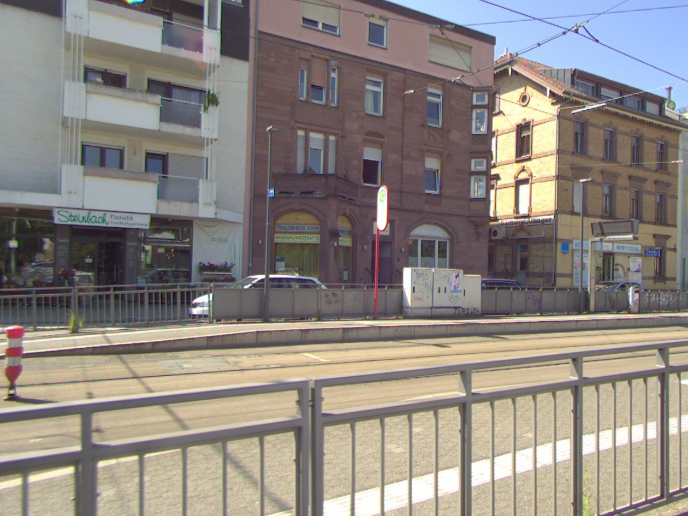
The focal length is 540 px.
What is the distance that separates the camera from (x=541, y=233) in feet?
111

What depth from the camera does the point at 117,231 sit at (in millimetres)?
22849

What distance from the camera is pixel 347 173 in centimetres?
2598

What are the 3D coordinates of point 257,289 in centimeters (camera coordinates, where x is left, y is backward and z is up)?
(216, -1357, -76)

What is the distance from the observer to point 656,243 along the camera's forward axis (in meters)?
38.4

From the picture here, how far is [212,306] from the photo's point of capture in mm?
13013

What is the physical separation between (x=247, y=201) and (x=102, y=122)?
6.30 meters

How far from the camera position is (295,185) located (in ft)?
78.3

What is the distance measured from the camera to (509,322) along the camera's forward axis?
14649 millimetres

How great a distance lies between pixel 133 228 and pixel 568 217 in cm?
2576

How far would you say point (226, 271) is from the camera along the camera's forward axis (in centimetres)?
2259

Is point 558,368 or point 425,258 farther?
point 425,258

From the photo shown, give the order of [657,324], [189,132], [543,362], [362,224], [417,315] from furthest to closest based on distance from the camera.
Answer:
[362,224]
[189,132]
[657,324]
[417,315]
[543,362]

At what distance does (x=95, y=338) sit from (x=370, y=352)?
5213 mm

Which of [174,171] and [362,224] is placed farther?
[362,224]

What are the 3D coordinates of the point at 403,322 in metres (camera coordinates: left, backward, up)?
(-1.47, -13.07, -1.52)

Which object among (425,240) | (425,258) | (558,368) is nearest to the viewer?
(558,368)

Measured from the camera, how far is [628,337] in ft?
46.5

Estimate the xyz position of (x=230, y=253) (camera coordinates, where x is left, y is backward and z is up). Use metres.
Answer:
(4.83, -23.20, 0.19)

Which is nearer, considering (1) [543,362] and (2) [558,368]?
(2) [558,368]

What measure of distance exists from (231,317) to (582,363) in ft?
26.0

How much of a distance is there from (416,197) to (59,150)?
1615 centimetres

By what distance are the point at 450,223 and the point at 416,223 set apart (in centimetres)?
224
